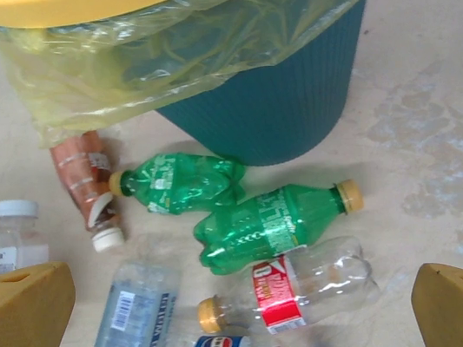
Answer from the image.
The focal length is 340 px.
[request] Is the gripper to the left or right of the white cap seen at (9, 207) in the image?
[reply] right
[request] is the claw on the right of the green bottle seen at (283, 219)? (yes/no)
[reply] no
